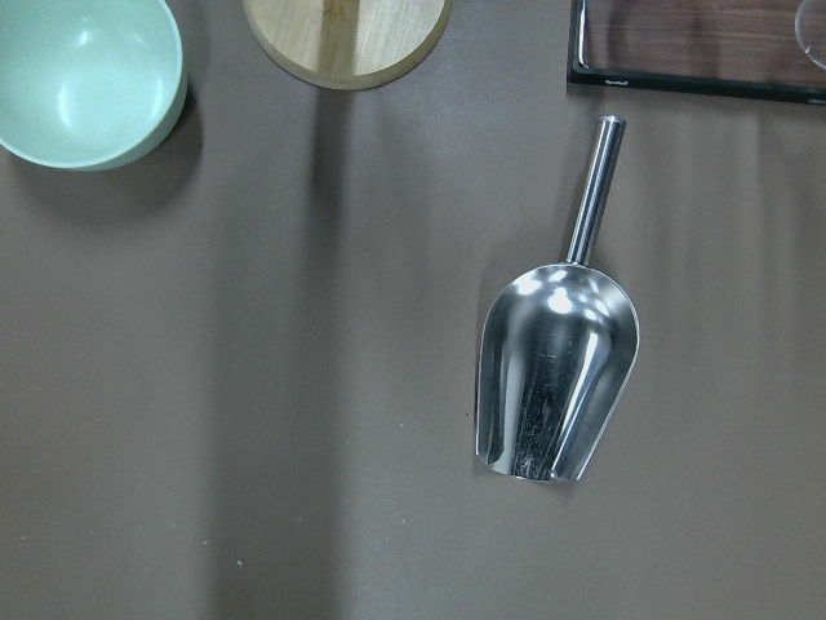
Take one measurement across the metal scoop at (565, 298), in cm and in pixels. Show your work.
Actual size ≈ 8.3 cm
Opposite edges: (518, 277), (638, 331)
Size in pixels = √((638 − 518)² + (331 − 277)²) = 132 px
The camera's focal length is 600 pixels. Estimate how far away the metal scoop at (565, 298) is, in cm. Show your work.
Depth = focal length × actual size ÷ size in pixels = 600 × 8.3 ÷ 132 = 37.7 cm
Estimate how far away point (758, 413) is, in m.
0.41
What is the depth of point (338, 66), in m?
0.41
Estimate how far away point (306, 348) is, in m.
0.41
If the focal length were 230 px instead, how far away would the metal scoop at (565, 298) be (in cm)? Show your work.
Depth = focal length × actual size ÷ size in pixels = 230 × 8.3 ÷ 132 = 14.5 cm
